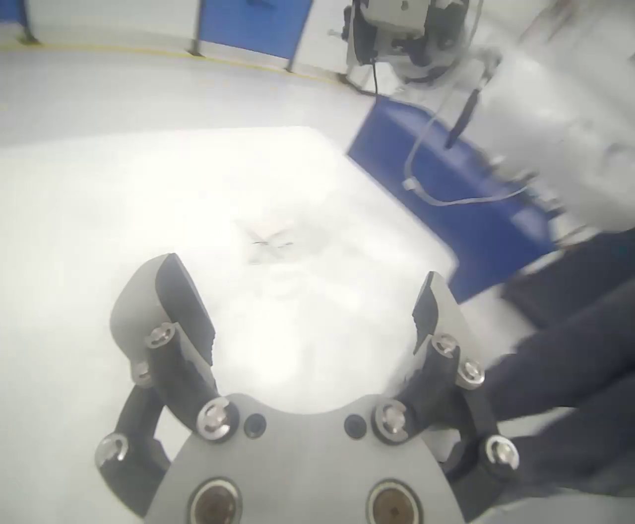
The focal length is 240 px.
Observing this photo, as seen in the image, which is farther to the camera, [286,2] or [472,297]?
[286,2]

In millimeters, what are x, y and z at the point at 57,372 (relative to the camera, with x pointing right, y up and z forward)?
(-232, -102, 201)

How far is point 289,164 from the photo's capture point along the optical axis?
0.57 m

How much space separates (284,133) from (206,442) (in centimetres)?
72.0

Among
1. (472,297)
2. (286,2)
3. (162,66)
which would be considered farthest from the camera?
(286,2)

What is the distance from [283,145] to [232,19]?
320.7 cm

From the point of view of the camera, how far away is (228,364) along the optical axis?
0.873 feet

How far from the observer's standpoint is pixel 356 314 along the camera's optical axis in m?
0.38

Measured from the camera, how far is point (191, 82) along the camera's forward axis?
2.15 meters

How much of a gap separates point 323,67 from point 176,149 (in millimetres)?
4336

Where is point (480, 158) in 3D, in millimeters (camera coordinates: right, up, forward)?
(557, 337, 741)

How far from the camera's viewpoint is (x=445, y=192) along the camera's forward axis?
0.66 metres

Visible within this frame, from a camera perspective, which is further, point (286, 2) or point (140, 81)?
point (286, 2)

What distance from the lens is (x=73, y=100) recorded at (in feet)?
4.66

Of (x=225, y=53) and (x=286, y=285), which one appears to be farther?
(x=225, y=53)

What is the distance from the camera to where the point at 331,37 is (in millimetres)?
3322

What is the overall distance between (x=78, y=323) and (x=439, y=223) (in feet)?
2.60

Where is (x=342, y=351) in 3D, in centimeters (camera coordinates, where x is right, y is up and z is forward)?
(4.9, -12.6, 33.6)

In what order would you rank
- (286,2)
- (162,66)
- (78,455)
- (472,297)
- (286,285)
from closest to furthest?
(78,455) < (286,285) < (472,297) < (162,66) < (286,2)

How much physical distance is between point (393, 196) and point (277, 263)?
529 mm

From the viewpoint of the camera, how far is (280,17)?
2.77 m

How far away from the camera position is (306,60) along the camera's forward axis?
338.7 centimetres

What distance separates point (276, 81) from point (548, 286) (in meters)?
3.59
